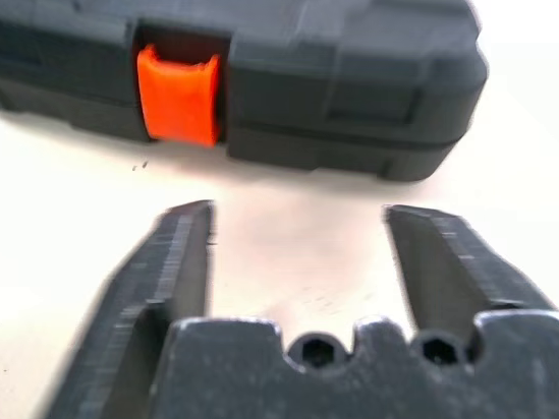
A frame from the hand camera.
depth of the spot at pixel (206, 45)
A rough figure will do.
Answer:
6 in
depth of the spot at pixel (222, 21)
A rough figure will do.
Answer:
6 in
depth of the spot at pixel (211, 78)
A rough figure will do.
Answer:
5 in
depth of the spot at pixel (63, 232)
A rough figure will do.
Answer:
6 in
depth of the spot at pixel (514, 397)
A rough figure will do.
Answer:
2 in
depth of the spot at pixel (135, 194)
A rough figure will do.
Answer:
6 in
